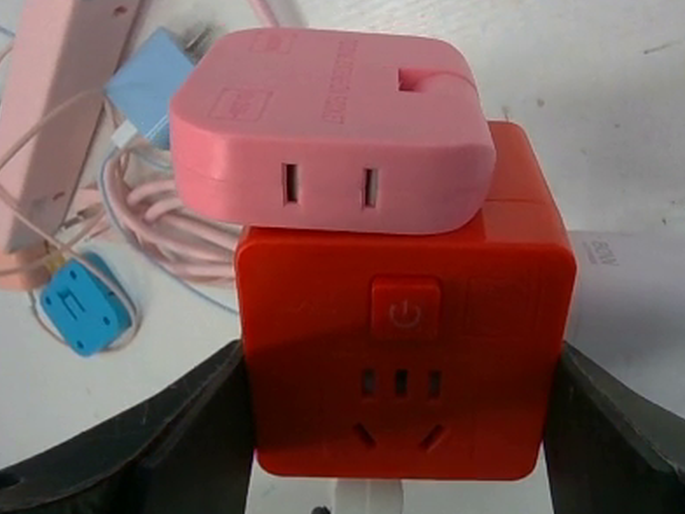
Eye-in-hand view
Q1. How much more distant than the spot at <158, 509> is the spot at <243, 277> (millimeters)?
A1. 29 mm

Q2. Depth check: is the spot at <608, 471> in front of the spot at <324, 439> from the camera's point of view?
A2. Yes

Q3. How far back from the lens is the spot at <212, 387> (millimeters)?
A3. 116 mm

